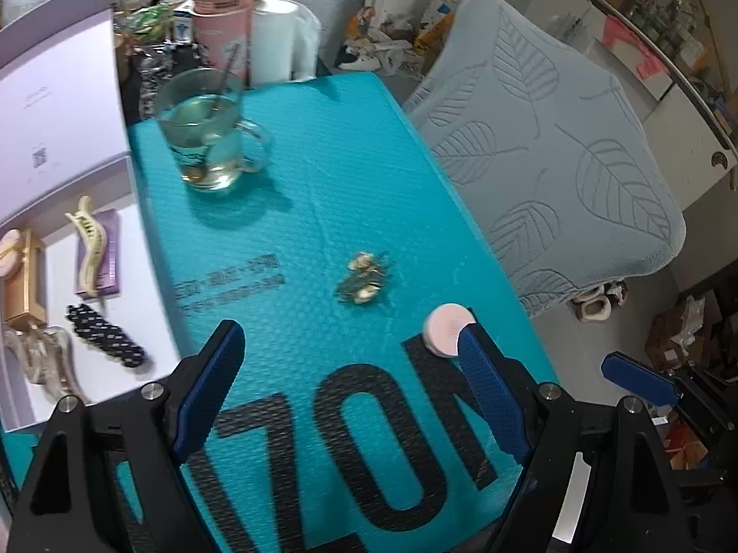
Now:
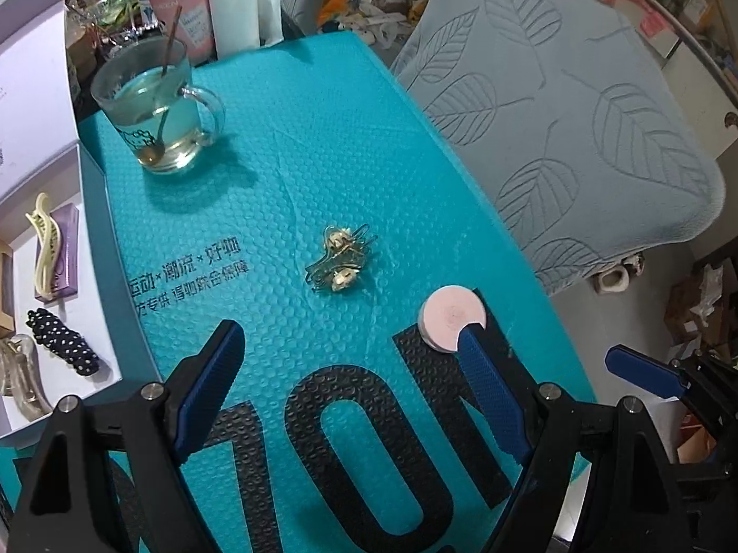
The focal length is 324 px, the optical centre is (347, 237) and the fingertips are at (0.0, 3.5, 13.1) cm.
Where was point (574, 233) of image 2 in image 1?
[553, 265]
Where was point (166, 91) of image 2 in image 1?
[224, 123]
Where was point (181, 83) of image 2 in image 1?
[236, 118]
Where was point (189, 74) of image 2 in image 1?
[241, 109]
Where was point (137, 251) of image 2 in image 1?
[182, 259]
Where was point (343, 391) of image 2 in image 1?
[361, 385]
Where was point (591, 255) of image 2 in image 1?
[567, 284]
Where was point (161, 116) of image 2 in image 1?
[212, 142]
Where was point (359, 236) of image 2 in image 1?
[381, 260]
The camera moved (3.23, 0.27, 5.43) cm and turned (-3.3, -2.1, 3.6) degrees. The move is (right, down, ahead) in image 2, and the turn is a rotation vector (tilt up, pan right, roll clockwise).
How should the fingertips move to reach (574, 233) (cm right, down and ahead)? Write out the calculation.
Match in image 1: (553, 265)
Lens distortion: too large to triangulate
Depth by eye ≈ 26.8 cm
Right of the camera ≈ 22.8 cm
Down from the camera ≈ -0.5 cm
Offset = (right, down, depth) − fingertips = (22.8, -0.5, 26.8) − (0.0, 3.5, 13.1) = (22.8, -4.0, 13.7) cm
Is that point where the fingertips would close? no
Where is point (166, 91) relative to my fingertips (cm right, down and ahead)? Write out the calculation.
Match in image 1: (224, 123)
Lens distortion: too large to triangulate
Depth by eye ≈ 19.3 cm
Right of the camera ≈ -13.4 cm
Down from the camera ≈ -10.8 cm
Offset = (right, down, depth) − fingertips = (-13.4, -10.8, 19.3) − (0.0, 3.5, 13.1) = (-13.4, -14.3, 6.2) cm
Is that point where the fingertips would close? no
